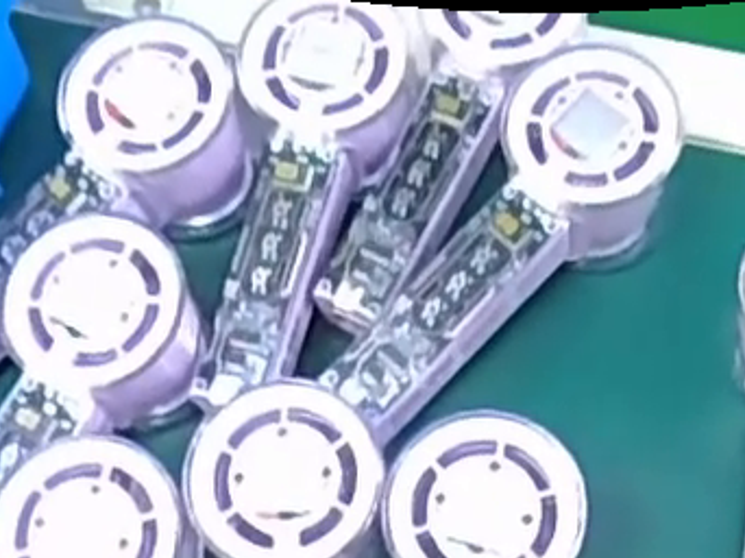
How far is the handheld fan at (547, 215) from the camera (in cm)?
46.7
